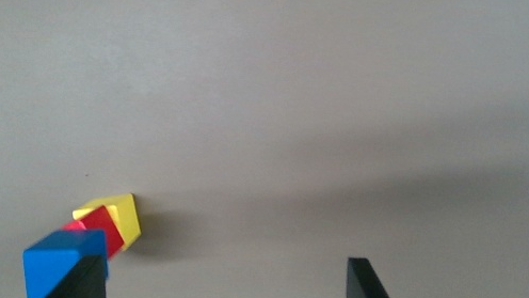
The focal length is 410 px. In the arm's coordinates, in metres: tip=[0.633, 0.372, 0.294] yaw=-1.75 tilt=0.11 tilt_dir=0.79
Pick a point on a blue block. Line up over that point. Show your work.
Blue block: at (52, 255)
Going straight down, the gripper lands at: (270, 157)
Offset right in the image ≈ -0.173 m
Offset up in the image ≈ -0.061 m
Image right, in the arm's axes = (cos(yaw), sin(yaw)) = (cos(-1.75), sin(-1.75)) = (-0.178, -0.984)
Image up, in the arm's axes = (-sin(yaw), cos(yaw)) = (0.984, -0.178)
Move = offset right * image right + offset up * image up = -0.173 * (-0.178, -0.984) + (-0.061) * (0.984, -0.178) = (-0.029, 0.181) m
Target = tip + move = (0.633, 0.372) + (-0.029, 0.181) = (0.604, 0.553) m
Distance to move = sqrt((-0.029)^2 + 0.181^2) = 0.183 m
Lined up before moving (within 0.02 m)? 0.183 >= 0.02, so no
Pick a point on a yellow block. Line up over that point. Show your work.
Yellow block: at (121, 206)
Going straight down, the gripper lands at: (270, 157)
Offset right in the image ≈ -0.161 m
Offset up in the image ≈ -0.048 m
Image right, in the arm's axes = (cos(yaw), sin(yaw)) = (cos(-1.75), sin(-1.75)) = (-0.178, -0.984)
Image up, in the arm's axes = (-sin(yaw), cos(yaw)) = (0.984, -0.178)
Move = offset right * image right + offset up * image up = -0.161 * (-0.178, -0.984) + (-0.048) * (0.984, -0.178) = (-0.019, 0.167) m
Target = tip + move = (0.633, 0.372) + (-0.019, 0.167) = (0.614, 0.539) m
Distance to move = sqrt((-0.019)^2 + 0.167^2) = 0.168 m
Lined up before moving (within 0.02 m)? 0.168 >= 0.02, so no
